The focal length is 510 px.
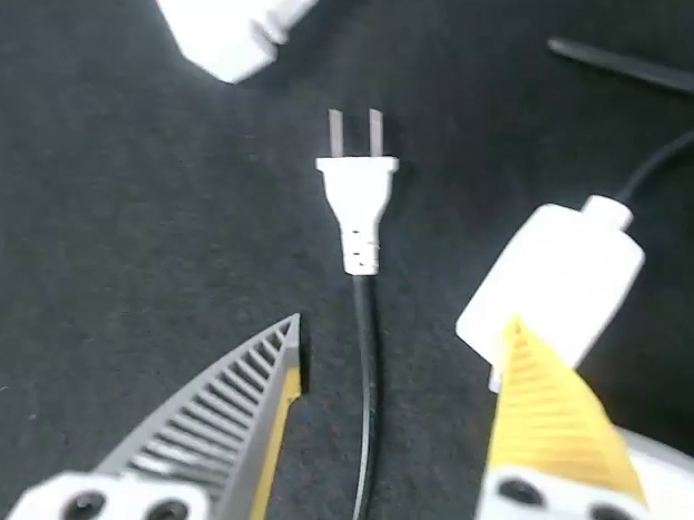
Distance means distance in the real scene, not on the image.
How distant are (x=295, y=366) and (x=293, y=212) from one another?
7.5 cm

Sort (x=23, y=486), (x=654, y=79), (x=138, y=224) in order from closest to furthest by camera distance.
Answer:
1. (x=654, y=79)
2. (x=138, y=224)
3. (x=23, y=486)

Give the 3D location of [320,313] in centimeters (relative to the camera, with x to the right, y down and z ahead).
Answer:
(-0.9, 1.9, 17.9)

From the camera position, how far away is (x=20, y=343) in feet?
0.66

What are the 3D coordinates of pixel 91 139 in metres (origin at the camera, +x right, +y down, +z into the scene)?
(-0.095, -0.045, 0.186)

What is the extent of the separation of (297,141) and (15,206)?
0.383 feet

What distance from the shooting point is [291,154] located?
174 millimetres

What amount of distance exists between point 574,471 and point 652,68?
0.13m

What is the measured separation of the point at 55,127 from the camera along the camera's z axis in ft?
0.62

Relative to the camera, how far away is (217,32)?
0.15m

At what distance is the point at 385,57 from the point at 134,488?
143 mm

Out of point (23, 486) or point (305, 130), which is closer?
point (305, 130)

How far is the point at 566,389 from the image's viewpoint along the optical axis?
92 millimetres

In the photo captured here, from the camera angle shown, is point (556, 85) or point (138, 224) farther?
point (138, 224)

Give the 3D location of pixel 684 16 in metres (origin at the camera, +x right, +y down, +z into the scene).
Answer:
(0.099, -0.072, 0.150)

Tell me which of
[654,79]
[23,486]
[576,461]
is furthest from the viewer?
[23,486]

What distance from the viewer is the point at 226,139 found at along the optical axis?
0.18 m

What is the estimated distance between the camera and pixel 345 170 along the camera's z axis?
0.522 ft

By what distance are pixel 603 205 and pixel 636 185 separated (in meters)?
0.02

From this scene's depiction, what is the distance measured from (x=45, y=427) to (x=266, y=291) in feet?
0.36

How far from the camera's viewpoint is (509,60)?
159 mm

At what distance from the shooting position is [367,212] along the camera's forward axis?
163 mm

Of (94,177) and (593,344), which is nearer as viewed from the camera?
(593,344)
